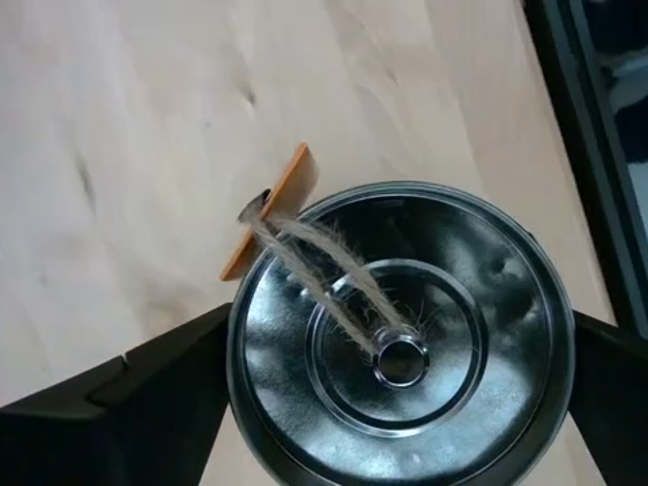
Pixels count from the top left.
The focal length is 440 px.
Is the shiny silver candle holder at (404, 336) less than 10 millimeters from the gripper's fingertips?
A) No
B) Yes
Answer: A)
